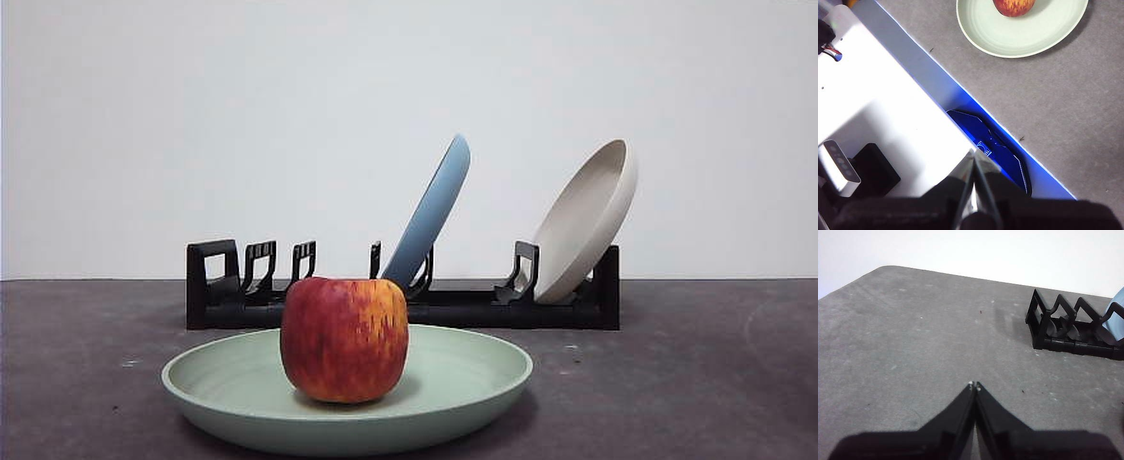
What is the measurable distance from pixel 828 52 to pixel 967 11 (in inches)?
11.44

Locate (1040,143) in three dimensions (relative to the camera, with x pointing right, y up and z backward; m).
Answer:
(0.096, -0.042, -0.314)

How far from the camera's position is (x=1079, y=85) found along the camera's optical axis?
31.2 centimetres

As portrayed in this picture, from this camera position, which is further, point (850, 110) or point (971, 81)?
point (850, 110)

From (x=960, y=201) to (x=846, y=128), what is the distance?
398mm

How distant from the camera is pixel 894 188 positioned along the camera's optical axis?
0.362 metres

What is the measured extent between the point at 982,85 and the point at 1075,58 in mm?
143

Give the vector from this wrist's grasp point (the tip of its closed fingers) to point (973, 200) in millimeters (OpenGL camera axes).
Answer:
(-2, -59, -81)

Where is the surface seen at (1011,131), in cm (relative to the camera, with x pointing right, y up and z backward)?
(5.6, -2.5, -32.7)

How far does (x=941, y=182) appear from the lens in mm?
91

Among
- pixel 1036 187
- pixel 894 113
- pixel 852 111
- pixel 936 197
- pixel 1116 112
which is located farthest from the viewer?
pixel 1036 187

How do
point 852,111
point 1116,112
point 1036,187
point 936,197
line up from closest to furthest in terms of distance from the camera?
point 936,197
point 1116,112
point 852,111
point 1036,187

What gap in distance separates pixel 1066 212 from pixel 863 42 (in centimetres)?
46.6

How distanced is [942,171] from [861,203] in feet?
0.968

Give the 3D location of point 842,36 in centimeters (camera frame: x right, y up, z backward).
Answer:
(-26.6, 15.6, -43.6)

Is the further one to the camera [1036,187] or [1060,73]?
[1036,187]

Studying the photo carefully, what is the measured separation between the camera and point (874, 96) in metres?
0.396

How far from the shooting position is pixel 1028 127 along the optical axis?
32.2 centimetres

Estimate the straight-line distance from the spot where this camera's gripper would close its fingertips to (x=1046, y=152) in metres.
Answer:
0.207

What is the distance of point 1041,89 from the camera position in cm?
32.5

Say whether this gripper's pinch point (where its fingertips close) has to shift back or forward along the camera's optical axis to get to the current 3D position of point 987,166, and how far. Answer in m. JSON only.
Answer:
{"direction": "back", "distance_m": 0.026}

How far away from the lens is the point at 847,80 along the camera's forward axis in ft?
1.367

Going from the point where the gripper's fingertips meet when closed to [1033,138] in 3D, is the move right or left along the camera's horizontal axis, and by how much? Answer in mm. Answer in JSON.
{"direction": "right", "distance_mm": 87}

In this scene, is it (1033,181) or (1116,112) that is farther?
(1033,181)

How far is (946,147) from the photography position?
1.132 ft

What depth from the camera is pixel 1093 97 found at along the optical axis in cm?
30.5

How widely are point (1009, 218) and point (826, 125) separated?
46.3 cm
